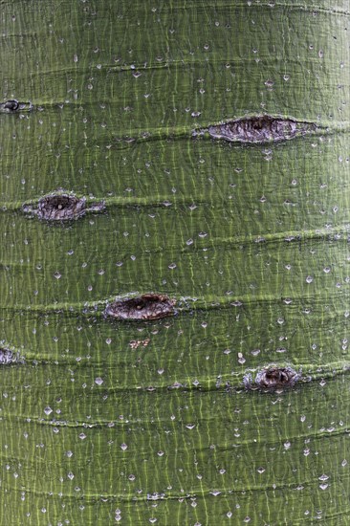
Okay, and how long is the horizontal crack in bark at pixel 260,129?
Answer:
Approximately 8.9 cm.
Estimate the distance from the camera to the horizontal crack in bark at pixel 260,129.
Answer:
Approximately 80.3 cm.
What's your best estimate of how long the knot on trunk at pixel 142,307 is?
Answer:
Approximately 5.8 cm.
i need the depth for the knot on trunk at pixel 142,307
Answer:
Approximately 80.1 cm.
